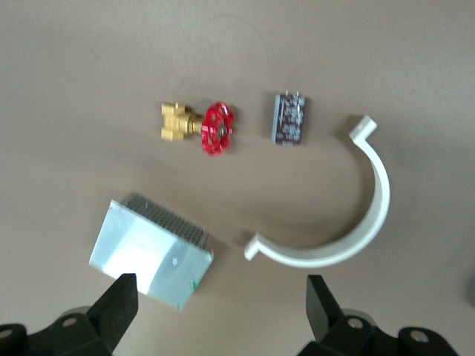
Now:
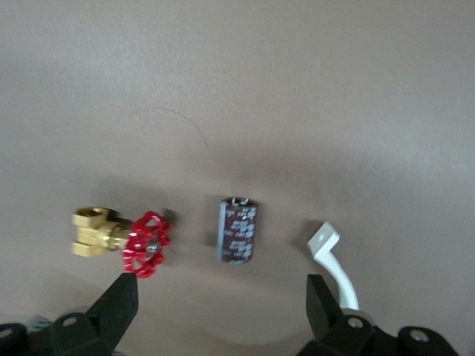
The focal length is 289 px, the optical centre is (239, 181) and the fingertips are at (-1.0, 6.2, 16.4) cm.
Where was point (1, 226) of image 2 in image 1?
[108, 119]
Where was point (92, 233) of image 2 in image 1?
[175, 121]
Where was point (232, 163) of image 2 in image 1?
[286, 64]
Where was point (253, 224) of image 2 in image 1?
[302, 113]
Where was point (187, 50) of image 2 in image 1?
out of view
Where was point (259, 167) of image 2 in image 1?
[309, 66]
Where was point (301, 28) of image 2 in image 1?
out of view
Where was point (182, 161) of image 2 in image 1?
[245, 62]
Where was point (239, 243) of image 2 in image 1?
[290, 127]
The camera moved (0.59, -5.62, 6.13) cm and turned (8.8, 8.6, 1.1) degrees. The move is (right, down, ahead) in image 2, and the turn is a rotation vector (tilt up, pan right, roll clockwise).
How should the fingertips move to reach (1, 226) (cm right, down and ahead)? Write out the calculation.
In image 1: (108, 119)
Lens distortion: small
With the camera's turn undone = (108, 119) rotated by (-8.8, -8.6, -1.1) degrees = (54, 164)
Parallax in y = 164 - 226 = -62 px
Pixels from centre = 164 - 181 = -17 px
Depth = (focal length * move down - pixels from centre * move ahead) / parallax = (289 * (-5.62) - (-17) * 6.13) / (-62) = (-1624.18 - (-104.21)) / (-62) = -1519.97 / (-62) = 24.5 cm
Right of the camera ≈ -20.4 cm
Down from the camera ≈ 3.9 cm
Offset = (right, down, depth) - fingertips = (-20.4, 3.9, 24.5) - (-1.0, 6.2, 16.4) = (-19.4, -2.3, 8.1) cm
If I closed now, would that point be between the fingertips? no
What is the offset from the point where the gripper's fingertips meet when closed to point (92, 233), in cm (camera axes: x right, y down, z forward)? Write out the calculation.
In image 1: (175, 121)
Lens distortion: small
With the camera's turn undone = (175, 121) rotated by (-8.8, -8.6, -1.1) degrees = (129, 166)
Parallax in y = 166 - 233 = -67 px
Pixels from centre = 166 - 181 = -15 px
Depth = (focal length * move down - pixels from centre * move ahead) / parallax = (289 * (-5.62) - (-15) * 6.13) / (-67) = (-1624.18 - (-91.95)) / (-67) = -1532.23 / (-67) = 22.9 cm
Right of the camera ≈ -11.9 cm
Down from the camera ≈ 4.2 cm
Offset = (right, down, depth) - fingertips = (-11.9, 4.2, 22.9) - (-1.0, 6.2, 16.4) = (-10.9, -2.0, 6.5) cm
If I closed now, would that point be between the fingertips? no
